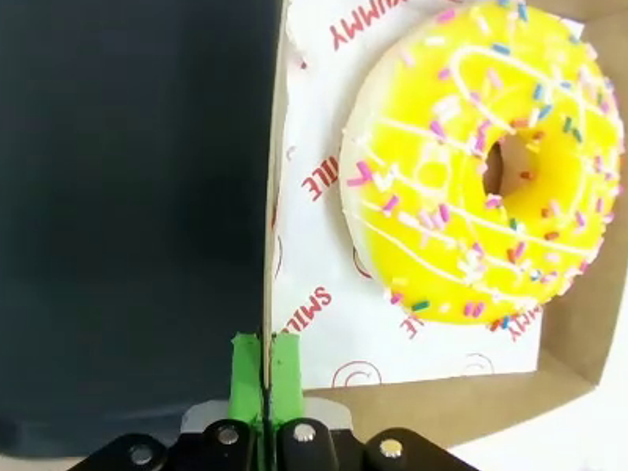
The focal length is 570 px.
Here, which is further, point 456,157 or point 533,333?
point 533,333

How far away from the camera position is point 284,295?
0.508ft

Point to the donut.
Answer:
(484, 182)

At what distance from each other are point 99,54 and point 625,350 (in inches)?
15.00

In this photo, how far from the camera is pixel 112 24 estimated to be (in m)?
0.209

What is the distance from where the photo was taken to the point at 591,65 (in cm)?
13.3

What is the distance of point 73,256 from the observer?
0.744 feet

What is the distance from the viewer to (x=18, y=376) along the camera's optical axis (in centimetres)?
23.0

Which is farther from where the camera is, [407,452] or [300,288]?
[300,288]

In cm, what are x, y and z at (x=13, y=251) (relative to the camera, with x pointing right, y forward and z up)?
(-12.7, 21.7, -0.9)

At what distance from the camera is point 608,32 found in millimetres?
152

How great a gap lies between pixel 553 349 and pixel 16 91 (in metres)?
0.229

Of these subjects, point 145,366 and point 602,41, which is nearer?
point 602,41

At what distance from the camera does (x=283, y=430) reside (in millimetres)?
103

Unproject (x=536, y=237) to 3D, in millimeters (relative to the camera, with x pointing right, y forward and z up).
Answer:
(58, 141, -1)

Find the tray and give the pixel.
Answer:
[38, 118]

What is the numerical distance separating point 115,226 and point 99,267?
1.9 cm

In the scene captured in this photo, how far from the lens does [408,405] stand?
6.56 inches

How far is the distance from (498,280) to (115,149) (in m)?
0.159
